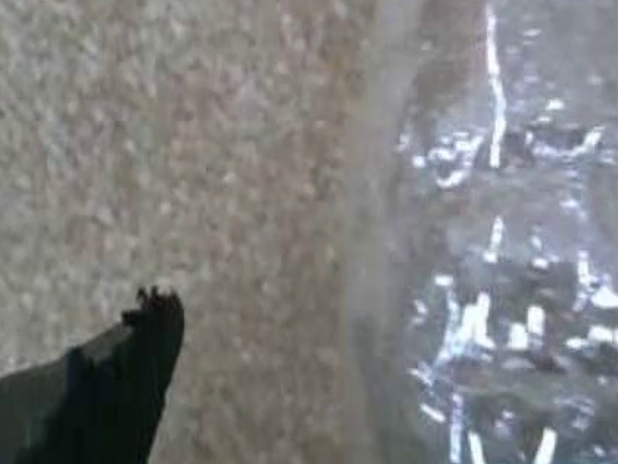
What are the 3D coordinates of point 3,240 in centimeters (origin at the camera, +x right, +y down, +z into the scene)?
(-5.6, 0.2, 14.4)

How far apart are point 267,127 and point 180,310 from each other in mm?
31

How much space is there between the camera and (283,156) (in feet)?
0.450

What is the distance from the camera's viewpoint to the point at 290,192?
0.448 ft

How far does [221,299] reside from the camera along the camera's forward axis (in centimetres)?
13.7

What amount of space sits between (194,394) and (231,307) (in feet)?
0.046

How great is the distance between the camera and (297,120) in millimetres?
137

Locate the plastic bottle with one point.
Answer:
[558, 380]

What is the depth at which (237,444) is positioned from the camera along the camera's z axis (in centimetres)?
13.4

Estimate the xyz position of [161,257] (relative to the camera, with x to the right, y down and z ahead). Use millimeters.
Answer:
(-27, 4, 139)

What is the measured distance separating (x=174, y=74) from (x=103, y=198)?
22 millimetres

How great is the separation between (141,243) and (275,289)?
2.6 cm

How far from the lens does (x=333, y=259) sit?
5.29 inches

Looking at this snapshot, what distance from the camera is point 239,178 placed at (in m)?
0.138

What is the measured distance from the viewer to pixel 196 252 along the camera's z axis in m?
0.138
